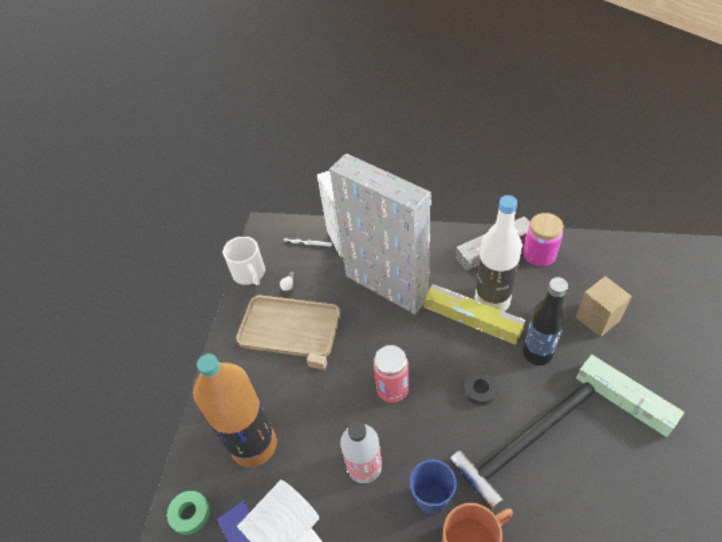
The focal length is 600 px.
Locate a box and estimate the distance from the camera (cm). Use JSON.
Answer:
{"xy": [474, 313], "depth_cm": 123.9}

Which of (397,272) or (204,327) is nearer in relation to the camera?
(397,272)

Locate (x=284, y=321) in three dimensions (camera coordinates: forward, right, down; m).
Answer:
(1.308, -0.164, 0.110)

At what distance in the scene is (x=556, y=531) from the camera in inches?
39.39

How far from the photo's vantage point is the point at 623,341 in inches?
47.80

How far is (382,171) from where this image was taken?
3.632 ft

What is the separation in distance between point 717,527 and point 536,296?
536 mm

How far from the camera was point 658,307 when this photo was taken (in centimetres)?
125.9

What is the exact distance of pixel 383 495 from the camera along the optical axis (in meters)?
1.063

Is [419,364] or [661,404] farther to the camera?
[419,364]

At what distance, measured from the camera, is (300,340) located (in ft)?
4.184

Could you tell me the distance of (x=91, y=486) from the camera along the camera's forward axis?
6.785 ft

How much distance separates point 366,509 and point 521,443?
301 millimetres

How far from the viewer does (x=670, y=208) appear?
2.639 metres

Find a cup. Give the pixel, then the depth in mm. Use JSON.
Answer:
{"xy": [433, 485], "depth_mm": 1063}

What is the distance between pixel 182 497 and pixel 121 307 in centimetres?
163.3

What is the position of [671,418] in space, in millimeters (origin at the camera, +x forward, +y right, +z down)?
(1066, 560, 266)

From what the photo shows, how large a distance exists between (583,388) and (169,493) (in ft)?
2.594

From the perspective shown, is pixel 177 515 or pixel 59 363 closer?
pixel 177 515
